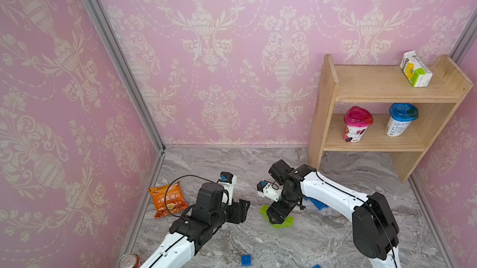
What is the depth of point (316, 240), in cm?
92.7
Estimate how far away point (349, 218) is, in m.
0.592
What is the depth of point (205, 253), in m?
0.897
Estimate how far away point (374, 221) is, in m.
0.592
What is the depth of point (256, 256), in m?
0.891
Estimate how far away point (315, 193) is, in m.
0.663
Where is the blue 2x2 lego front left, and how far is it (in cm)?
(246, 260), 86.8 cm
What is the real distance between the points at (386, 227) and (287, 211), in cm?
33.3
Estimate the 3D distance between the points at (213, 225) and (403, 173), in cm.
85.4
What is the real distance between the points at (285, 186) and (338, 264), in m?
0.369
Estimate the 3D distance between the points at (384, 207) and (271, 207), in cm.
36.8
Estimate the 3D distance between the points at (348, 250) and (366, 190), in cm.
29.2
